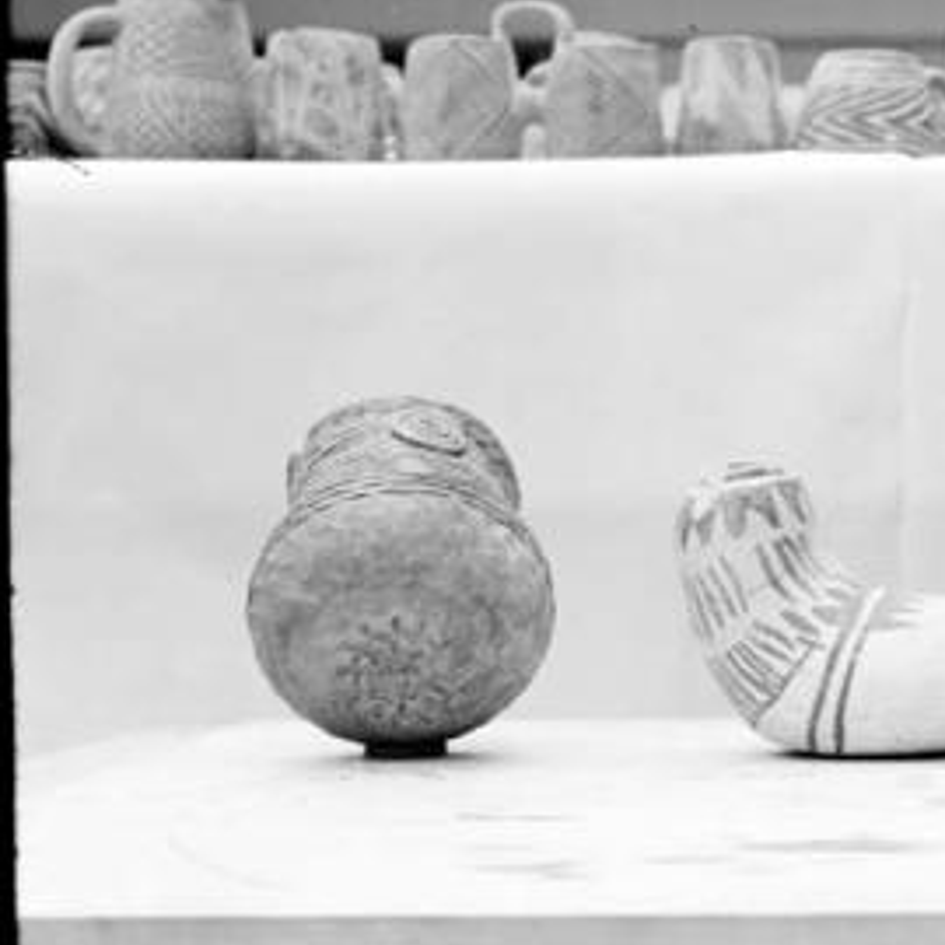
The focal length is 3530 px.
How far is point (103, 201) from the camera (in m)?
2.290
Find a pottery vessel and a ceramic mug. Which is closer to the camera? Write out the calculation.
Pottery vessel: pixel (873, 635), depth ~ 183.0 cm
Ceramic mug: pixel (162, 75), depth ~ 231.0 cm
Depths: 183.0 < 231.0
Answer: pottery vessel
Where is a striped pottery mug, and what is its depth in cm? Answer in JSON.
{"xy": [880, 106], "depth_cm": 228.4}
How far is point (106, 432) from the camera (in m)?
2.292
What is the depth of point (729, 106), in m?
2.314
